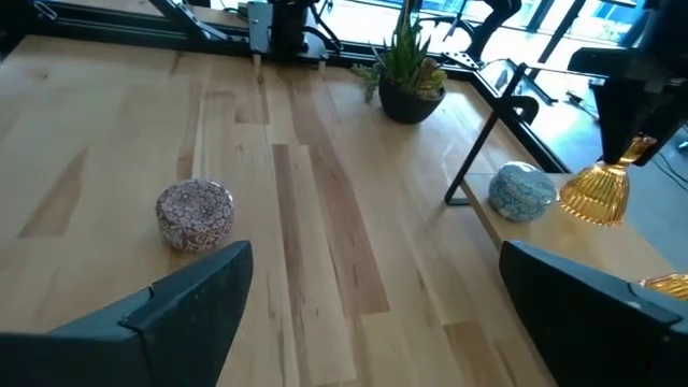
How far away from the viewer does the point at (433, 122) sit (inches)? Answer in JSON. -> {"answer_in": 22.1}
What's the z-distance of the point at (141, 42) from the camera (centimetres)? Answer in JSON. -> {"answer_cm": 51.7}
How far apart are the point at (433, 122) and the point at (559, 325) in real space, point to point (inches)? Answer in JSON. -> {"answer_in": 20.1}
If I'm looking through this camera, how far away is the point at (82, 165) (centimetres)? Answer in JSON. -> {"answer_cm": 34.7}
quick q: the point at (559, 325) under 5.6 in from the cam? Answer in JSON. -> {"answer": true}
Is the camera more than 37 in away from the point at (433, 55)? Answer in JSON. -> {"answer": false}
